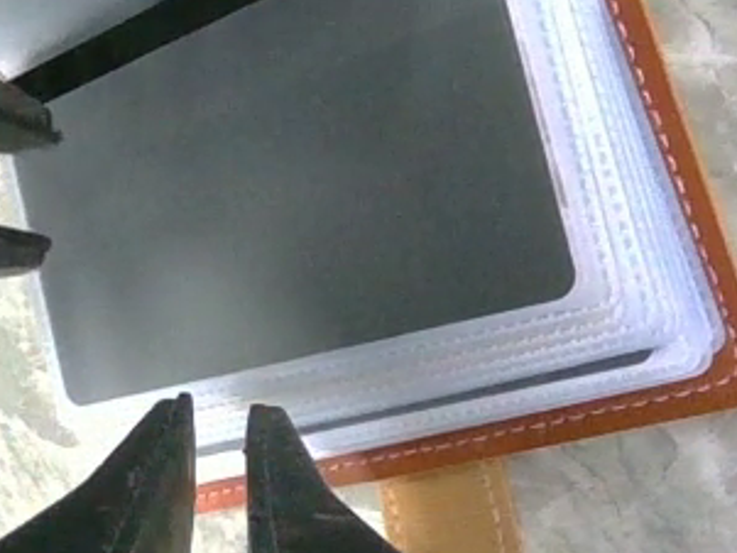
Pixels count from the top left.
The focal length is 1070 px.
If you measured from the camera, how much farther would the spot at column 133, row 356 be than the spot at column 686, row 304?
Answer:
30 millimetres.
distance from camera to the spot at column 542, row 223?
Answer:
125 millimetres.
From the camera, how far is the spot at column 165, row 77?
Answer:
147 millimetres.
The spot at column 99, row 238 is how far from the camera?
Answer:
157 millimetres.
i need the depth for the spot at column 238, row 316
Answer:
145 millimetres.
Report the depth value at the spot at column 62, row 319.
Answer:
163 millimetres.
